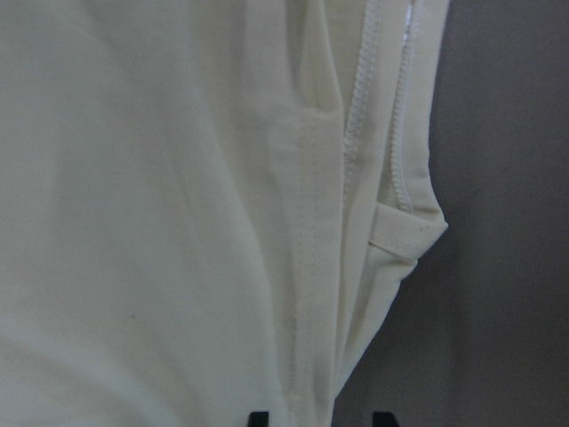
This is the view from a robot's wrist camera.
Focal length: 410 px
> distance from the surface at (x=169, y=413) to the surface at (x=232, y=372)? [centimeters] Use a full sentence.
The distance separating the surface at (x=169, y=413) and the surface at (x=232, y=372) is roughly 3.4 centimeters.
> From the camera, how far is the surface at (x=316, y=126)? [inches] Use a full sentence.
The camera is separated from the surface at (x=316, y=126) by 7.1 inches.
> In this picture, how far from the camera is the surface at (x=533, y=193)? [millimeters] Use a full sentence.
The surface at (x=533, y=193) lies at roughly 184 millimeters from the camera.
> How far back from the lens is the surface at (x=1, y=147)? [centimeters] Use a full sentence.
The z-distance from the camera to the surface at (x=1, y=147) is 17.3 centimeters.
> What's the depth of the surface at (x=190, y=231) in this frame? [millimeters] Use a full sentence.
The distance from the camera to the surface at (x=190, y=231) is 182 millimeters.
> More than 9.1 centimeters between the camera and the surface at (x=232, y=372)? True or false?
True
